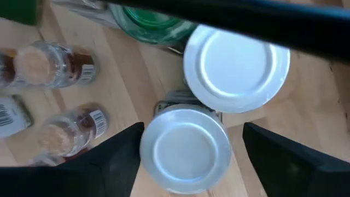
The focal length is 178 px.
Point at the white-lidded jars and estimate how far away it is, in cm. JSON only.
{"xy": [185, 151], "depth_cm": 8.6}
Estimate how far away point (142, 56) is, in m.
0.186
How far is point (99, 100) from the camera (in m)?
0.199
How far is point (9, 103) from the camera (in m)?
0.190
